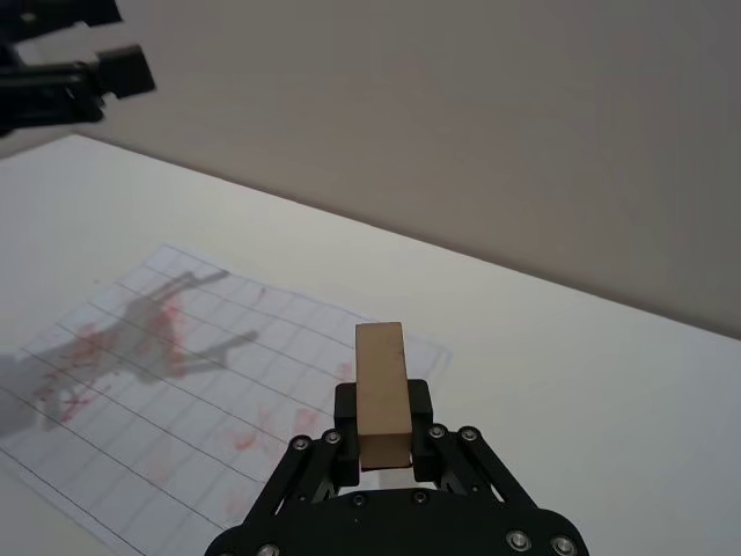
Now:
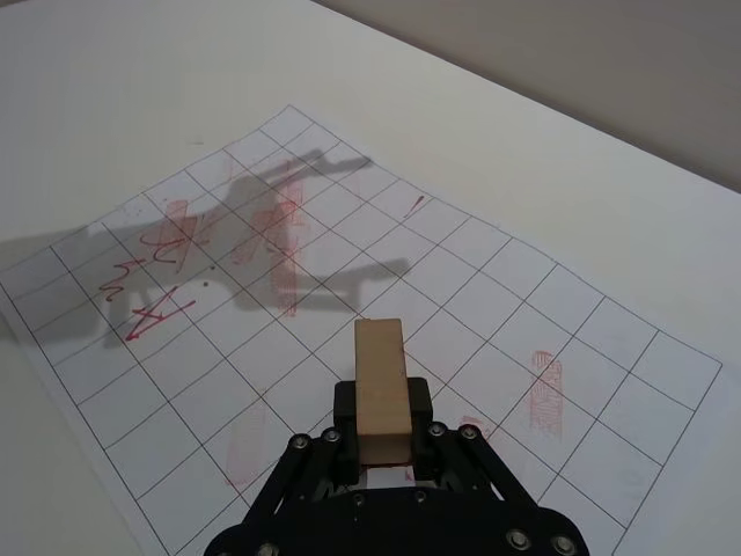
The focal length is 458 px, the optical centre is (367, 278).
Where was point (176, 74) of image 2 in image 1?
[70, 235]
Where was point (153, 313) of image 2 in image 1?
[79, 400]
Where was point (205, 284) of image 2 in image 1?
[116, 373]
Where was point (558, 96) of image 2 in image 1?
[344, 213]
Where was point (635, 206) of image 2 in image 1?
[391, 271]
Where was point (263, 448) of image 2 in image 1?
[173, 461]
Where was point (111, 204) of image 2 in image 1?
[32, 335]
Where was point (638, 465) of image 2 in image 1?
hidden
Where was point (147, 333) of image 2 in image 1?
[77, 413]
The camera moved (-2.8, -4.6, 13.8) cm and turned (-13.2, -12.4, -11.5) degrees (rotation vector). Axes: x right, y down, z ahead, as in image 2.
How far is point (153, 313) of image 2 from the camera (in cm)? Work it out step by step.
In image 1: (79, 400)
Lens distortion: small
With the camera's turn undone = (79, 400) rotated by (13.2, 12.4, 11.5) degrees = (200, 242)
Shift in y = 242 − 313 = -71 px
Pixels from centre = 242 − 278 = -36 px
Depth = (focal length × move down − pixels from centre × move ahead) ÷ shift = (458 × (-4.6) − (-36) × 13.8) ÷ (-71) = (-2106.8 − (-496.8)) ÷ (-71) = -1610 ÷ (-71) = 22.7 cm
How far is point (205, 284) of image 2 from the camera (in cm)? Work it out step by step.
In image 1: (116, 373)
Lens distortion: small
With the camera's turn undone = (116, 373) rotated by (13.2, 12.4, 11.5) degrees = (232, 226)
Shift in y = 226 − 284 = -58 px
Pixels from centre = 226 − 278 = -52 px
Depth = (focal length × move down − pixels from centre × move ahead) ÷ shift = (458 × (-4.6) − (-52) × 13.8) ÷ (-58) = (-2106.8 − (-717.6)) ÷ (-58) = -1389.2 ÷ (-58) = 24.0 cm
